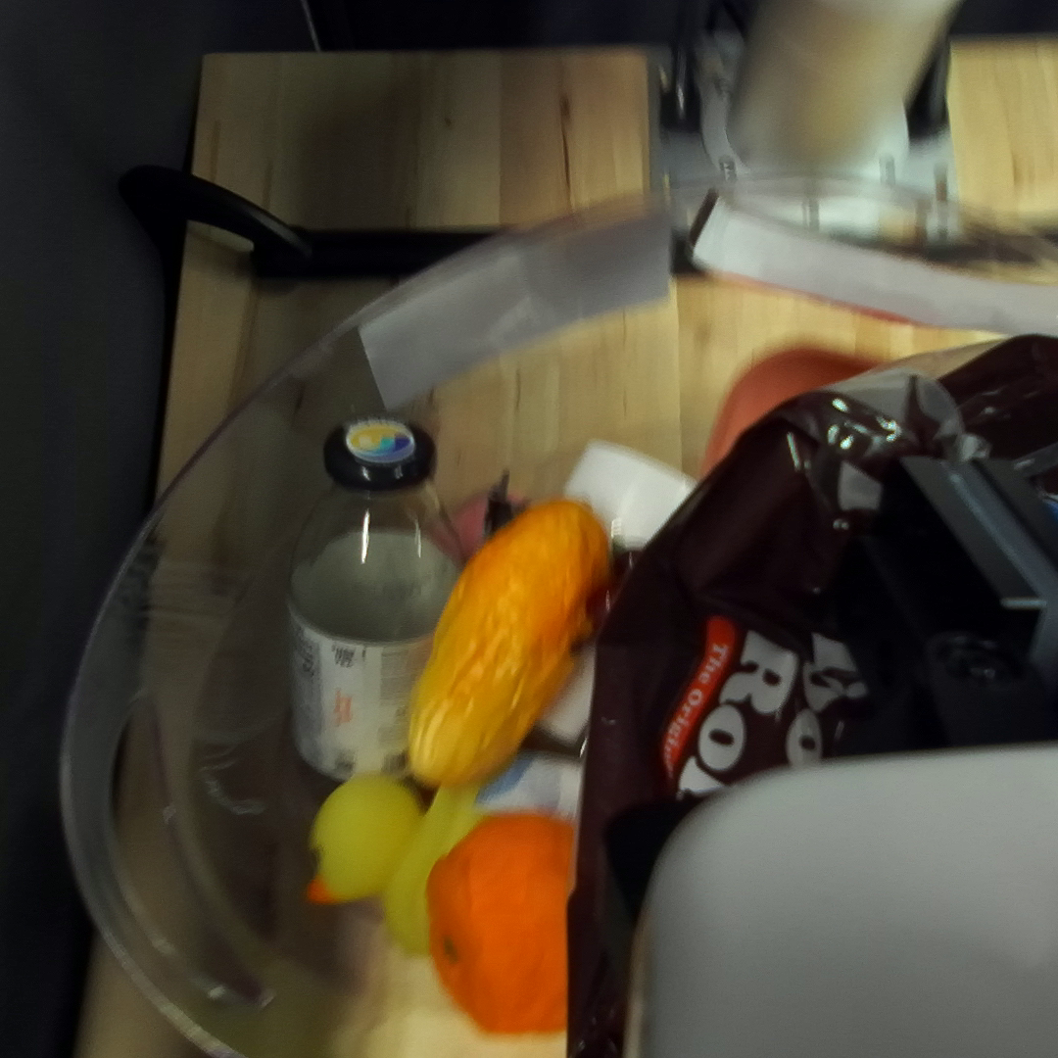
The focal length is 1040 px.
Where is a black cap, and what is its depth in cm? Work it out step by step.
Pixel: (375, 454)
Endpoints: (323, 455), (434, 455)
Size in pixels = 434 − 323 = 111 px
Real size ≈ 4.0 cm
Depth = focal length × real size / size in pixels = 1040 × 4.0 / 111 = 37.5 cm
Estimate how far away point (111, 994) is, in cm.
51.0
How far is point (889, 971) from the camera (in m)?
0.07
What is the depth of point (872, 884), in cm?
6.9
